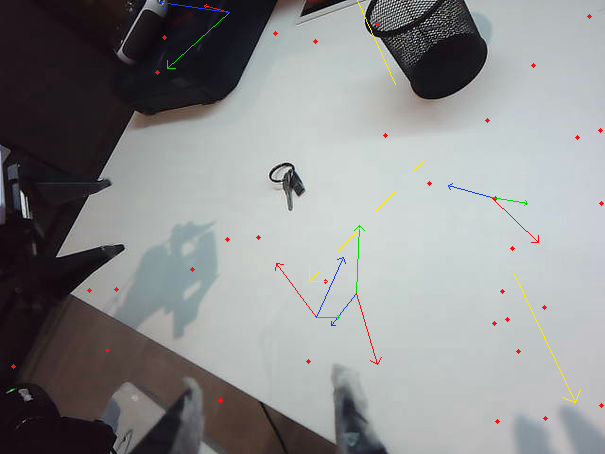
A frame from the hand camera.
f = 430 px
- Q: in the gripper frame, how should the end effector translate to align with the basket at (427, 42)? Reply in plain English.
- The move is 0.115 m right and 0.015 m up.
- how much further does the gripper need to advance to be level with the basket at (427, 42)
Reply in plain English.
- Close to 0.380 m.
